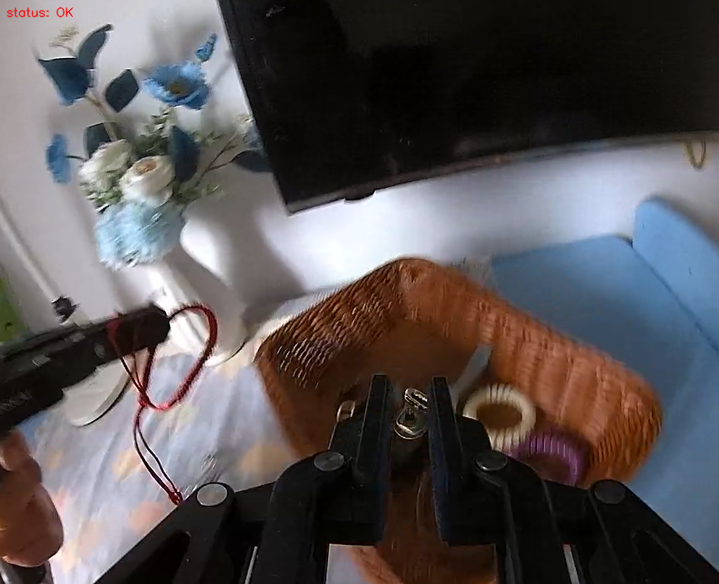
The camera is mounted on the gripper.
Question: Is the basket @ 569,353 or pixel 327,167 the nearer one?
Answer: basket @ 569,353

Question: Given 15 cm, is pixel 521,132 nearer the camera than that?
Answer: No

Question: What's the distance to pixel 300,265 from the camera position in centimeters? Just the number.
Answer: 48.2

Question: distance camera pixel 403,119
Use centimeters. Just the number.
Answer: 27.2

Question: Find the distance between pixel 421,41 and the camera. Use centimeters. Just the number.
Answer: 23.4

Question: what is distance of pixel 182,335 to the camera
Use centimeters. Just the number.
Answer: 41.2

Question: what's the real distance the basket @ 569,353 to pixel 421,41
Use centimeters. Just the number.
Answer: 24.8

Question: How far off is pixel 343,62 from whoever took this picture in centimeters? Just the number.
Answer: 25.0

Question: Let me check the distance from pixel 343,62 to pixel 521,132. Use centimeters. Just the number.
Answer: 14.8

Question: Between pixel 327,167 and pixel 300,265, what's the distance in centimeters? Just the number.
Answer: 19.9

